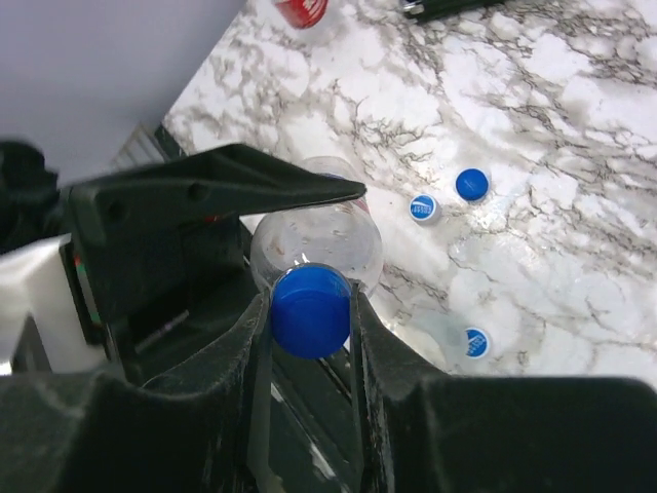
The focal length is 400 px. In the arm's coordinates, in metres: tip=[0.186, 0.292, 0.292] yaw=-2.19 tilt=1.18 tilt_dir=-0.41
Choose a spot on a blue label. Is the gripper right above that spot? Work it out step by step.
Blue label: at (477, 341)
Going straight down, the gripper lands at: (456, 331)
Error right in the picture: about 0.018 m
Error up in the picture: about -0.009 m
Picture right, in the arm's axes = (cos(yaw), sin(yaw)) = (cos(-2.19), sin(-2.19)) = (-0.580, -0.814)
Picture up, in the arm's axes = (-sin(yaw), cos(yaw)) = (0.814, -0.580)
Move = error right * picture right + error up * picture up = 0.018 * (-0.580, -0.814) + (-0.009) * (0.814, -0.580) = (-0.018, -0.009) m
Target = tip + move = (0.186, 0.292) + (-0.018, -0.009) = (0.168, 0.283) m
Length of the move = sqrt((-0.018)^2 + (-0.009)^2) = 0.02012 m
Lined up (within 0.02 m)? 0.02012 >= 0.02, so no
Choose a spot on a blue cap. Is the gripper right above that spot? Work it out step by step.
Blue cap: at (311, 295)
Going straight down, the gripper lands at: (456, 331)
Error right in the picture: about 0.009 m (as if seen from straight overhead; perspective puts the point's pixel left of the landing spot)
Error up in the picture: about 0.000 m
Picture right, in the arm's axes = (cos(yaw), sin(yaw)) = (cos(-2.19), sin(-2.19)) = (-0.580, -0.814)
Picture up, in the arm's axes = (-sin(yaw), cos(yaw)) = (0.814, -0.580)
Move = error right * picture right + error up * picture up = 0.009 * (-0.580, -0.814) + 0.000 * (0.814, -0.580) = (-0.005, -0.007) m
Target = tip + move = (0.186, 0.292) + (-0.005, -0.007) = (0.181, 0.285) m
Length of the move = sqrt((-0.005)^2 + (-0.007)^2) = 0.009 m
Lined up (within 0.02 m)? 0.009 < 0.02, so yes
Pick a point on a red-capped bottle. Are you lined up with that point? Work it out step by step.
Red-capped bottle: at (302, 14)
Going straight down, the gripper lands at: (456, 331)
Error right in the picture: about -0.131 m
Error up in the picture: about 0.370 m
Picture right, in the arm's axes = (cos(yaw), sin(yaw)) = (cos(-2.19), sin(-2.19)) = (-0.580, -0.814)
Picture up, in the arm's axes = (-sin(yaw), cos(yaw)) = (0.814, -0.580)
Move = error right * picture right + error up * picture up = -0.131 * (-0.580, -0.814) + 0.370 * (0.814, -0.580) = (0.377, -0.108) m
Target = tip + move = (0.186, 0.292) + (0.377, -0.108) = (0.563, 0.184) m
Length of the move = sqrt(0.377^2 + (-0.108)^2) = 0.392 m
Lined up (within 0.02 m)? 0.392 >= 0.02, so no
